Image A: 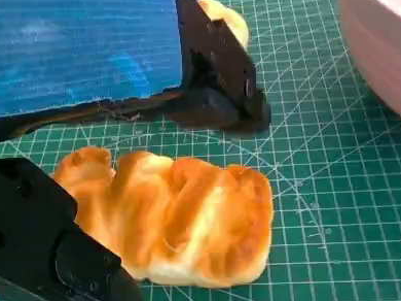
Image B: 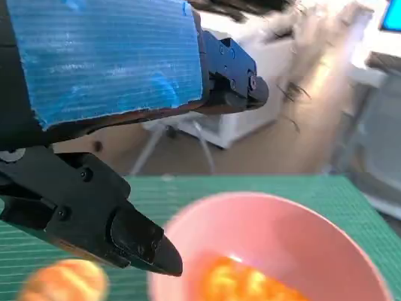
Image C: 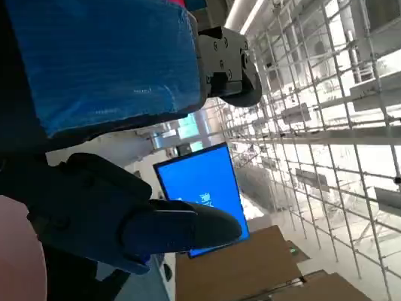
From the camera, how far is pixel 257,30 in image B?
130.5 cm
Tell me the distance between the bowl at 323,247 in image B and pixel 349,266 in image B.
3.0 cm
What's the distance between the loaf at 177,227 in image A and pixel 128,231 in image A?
2.2 cm
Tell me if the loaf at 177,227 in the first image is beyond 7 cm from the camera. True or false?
true
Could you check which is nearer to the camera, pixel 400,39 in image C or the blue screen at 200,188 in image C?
the blue screen at 200,188 in image C
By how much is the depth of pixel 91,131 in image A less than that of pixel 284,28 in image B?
131.5 cm
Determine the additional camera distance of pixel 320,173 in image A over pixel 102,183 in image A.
4.2 cm
